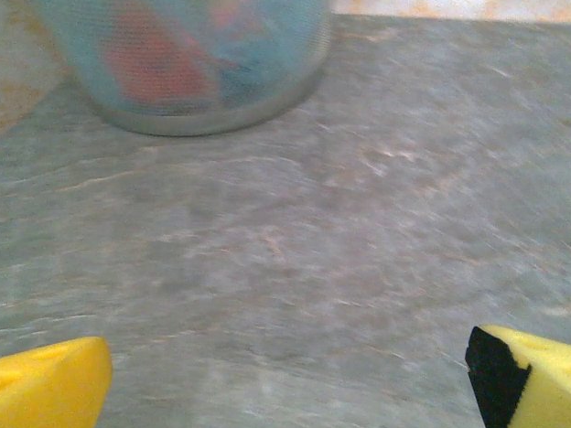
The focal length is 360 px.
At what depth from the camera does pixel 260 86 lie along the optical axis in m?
0.239

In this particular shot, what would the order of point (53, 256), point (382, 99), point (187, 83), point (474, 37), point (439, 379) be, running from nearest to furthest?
point (439, 379) → point (53, 256) → point (187, 83) → point (382, 99) → point (474, 37)

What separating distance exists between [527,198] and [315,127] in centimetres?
13.9

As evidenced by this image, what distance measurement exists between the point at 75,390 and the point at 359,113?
0.784 ft

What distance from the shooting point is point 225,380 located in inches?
5.97

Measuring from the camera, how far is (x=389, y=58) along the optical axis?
12.43 inches

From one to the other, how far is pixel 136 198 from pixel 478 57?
0.303 metres

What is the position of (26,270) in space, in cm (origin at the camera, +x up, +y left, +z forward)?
(-3.0, 13.9, 19.1)

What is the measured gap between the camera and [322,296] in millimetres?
174

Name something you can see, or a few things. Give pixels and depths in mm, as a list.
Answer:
- paper scraps (156, 61): 209 mm

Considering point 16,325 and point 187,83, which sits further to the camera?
point 187,83

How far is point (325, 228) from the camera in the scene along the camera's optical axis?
20.0 cm

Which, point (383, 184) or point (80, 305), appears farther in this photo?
point (383, 184)

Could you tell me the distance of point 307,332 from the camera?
163 millimetres

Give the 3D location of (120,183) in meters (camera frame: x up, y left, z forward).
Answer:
(0.020, 0.106, 0.229)

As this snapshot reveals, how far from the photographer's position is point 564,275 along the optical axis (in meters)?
0.176

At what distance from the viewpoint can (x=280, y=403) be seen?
14.5cm

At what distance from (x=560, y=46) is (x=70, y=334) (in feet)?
1.404
